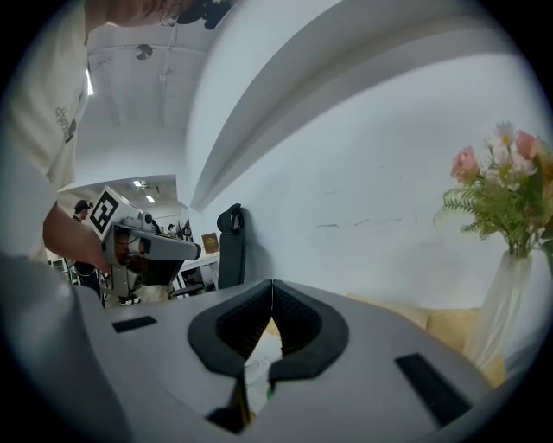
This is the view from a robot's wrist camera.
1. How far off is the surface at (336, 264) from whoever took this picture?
38.5 cm
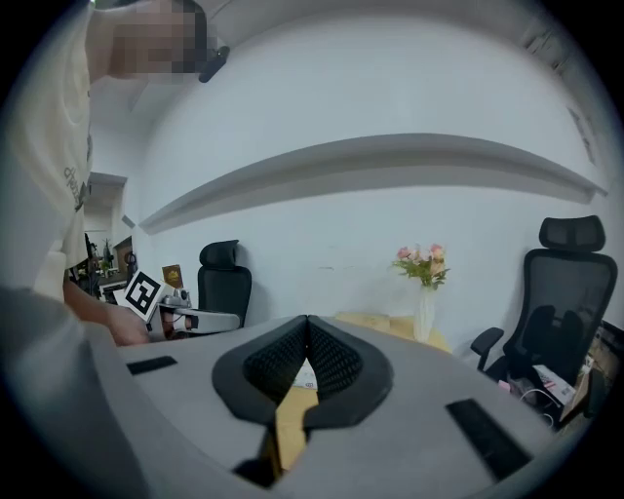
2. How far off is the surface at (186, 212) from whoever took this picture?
100.0 cm
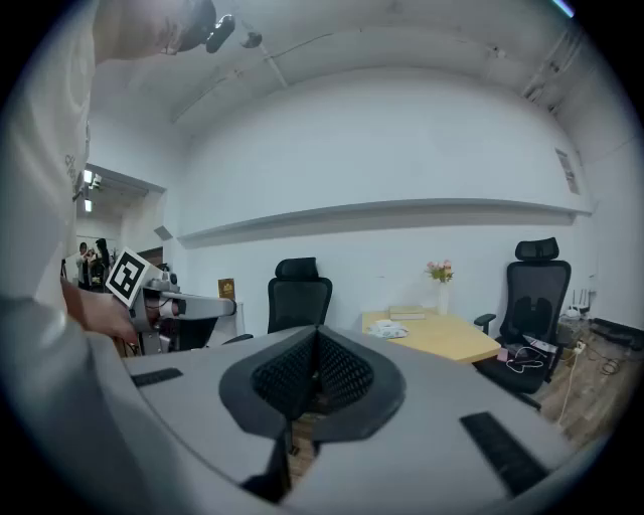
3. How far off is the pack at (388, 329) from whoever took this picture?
67.0 cm
